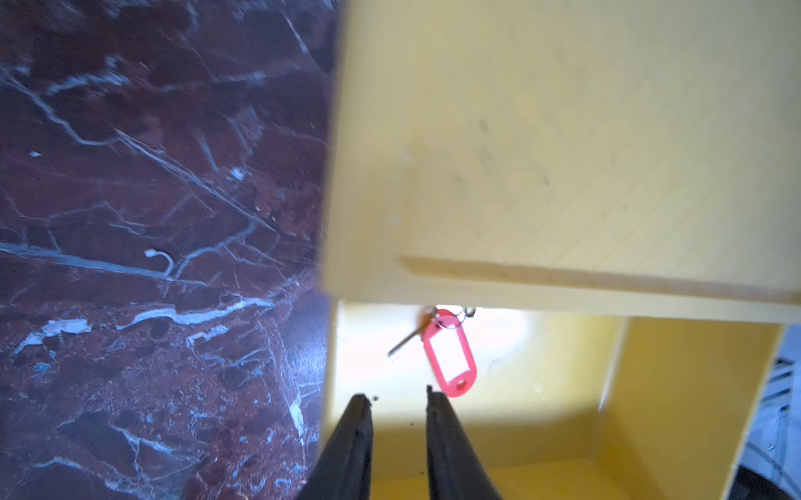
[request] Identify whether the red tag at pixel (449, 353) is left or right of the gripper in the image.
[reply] Right.
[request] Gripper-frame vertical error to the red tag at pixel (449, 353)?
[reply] Down 0.9 in.
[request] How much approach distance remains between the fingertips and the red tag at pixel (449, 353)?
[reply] 1.7 in.
